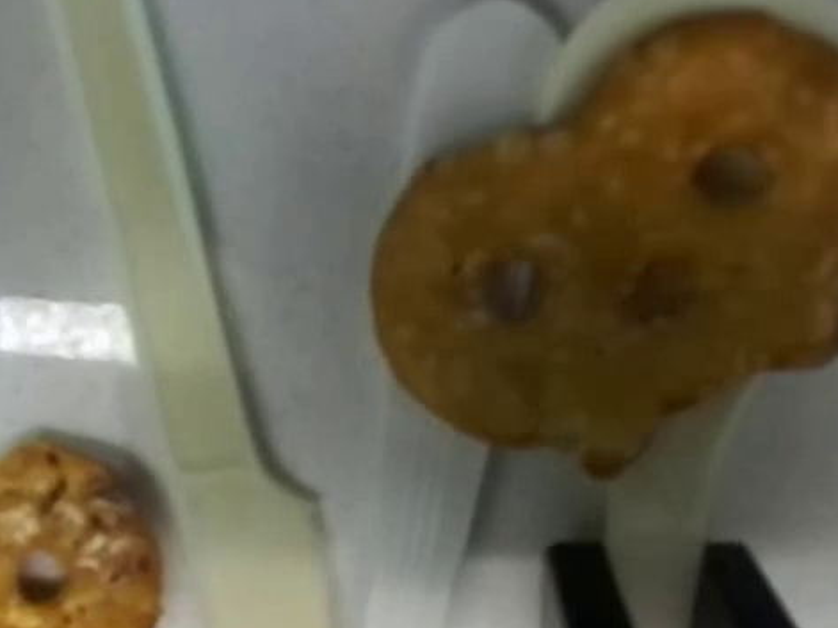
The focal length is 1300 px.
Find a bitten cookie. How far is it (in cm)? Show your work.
Location: (630, 251)
Edge pixels: (572, 114), (731, 386)
Apparent size = sqrt((731 - 572)^2 + (386 - 114)^2) = 315 px
Physical size ≈ 3.6 cm
Depth = focal length * physical size / apparent size = 1300 * 3.6 / 315 = 14.9 cm
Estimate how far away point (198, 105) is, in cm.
14.8
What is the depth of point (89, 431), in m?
0.165
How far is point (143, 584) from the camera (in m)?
0.171
